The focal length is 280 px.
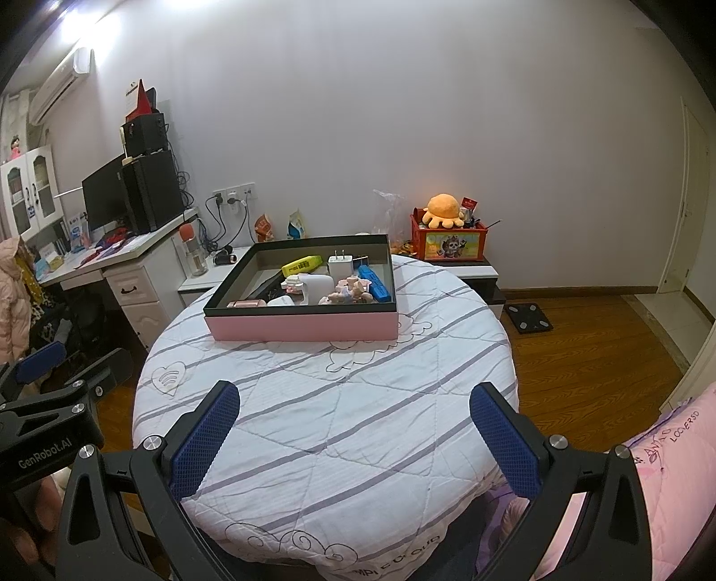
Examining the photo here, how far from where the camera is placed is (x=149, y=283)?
3.089 ft

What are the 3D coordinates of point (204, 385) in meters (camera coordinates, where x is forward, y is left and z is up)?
(0.320, 0.198, -0.105)

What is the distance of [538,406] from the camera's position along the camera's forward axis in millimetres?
950

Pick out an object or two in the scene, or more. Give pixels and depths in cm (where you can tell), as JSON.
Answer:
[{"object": "figurine", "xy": [350, 289], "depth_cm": 38.8}, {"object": "monitor", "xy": [102, 197]}, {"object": "charger plug", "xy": [339, 264], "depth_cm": 46.0}, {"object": "round counter", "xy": [359, 424], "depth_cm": 26.9}, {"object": "toy bin", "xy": [449, 243], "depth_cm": 114.5}, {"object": "highlighter", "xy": [302, 264], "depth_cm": 51.2}]

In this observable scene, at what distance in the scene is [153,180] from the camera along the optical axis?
93.8cm

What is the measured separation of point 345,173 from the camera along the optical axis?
120.1 centimetres

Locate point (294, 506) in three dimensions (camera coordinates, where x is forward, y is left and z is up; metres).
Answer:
(0.196, 0.052, -0.179)

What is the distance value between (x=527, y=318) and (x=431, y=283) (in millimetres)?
1284

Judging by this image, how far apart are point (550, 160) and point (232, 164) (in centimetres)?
169.1

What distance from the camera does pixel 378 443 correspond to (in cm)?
24.8

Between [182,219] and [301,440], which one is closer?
[301,440]

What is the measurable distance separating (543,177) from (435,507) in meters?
1.605

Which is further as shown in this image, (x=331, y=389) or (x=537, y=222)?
(x=537, y=222)

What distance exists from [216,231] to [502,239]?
159.9cm

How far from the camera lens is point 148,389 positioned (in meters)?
0.311

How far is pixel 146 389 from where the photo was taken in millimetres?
309

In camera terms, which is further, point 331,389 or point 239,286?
point 239,286

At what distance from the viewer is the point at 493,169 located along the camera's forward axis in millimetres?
1135
